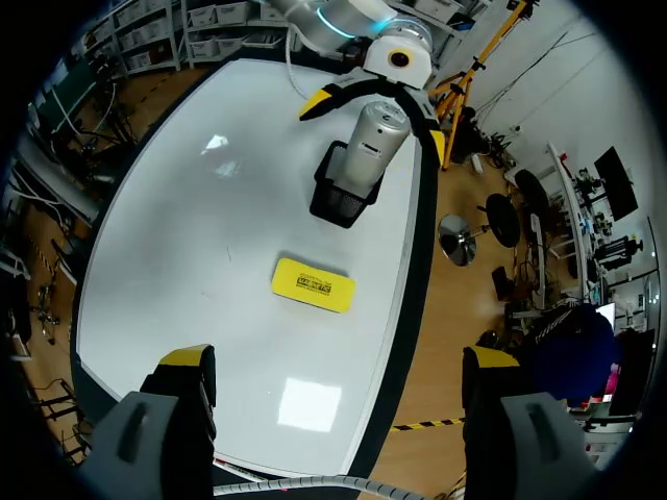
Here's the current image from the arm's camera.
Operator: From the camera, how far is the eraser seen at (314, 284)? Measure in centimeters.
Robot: I'd estimate 28.7 centimeters.
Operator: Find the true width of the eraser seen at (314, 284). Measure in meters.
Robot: Probably around 0.048 meters.
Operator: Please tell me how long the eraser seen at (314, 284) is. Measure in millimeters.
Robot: About 111 millimeters, I think.
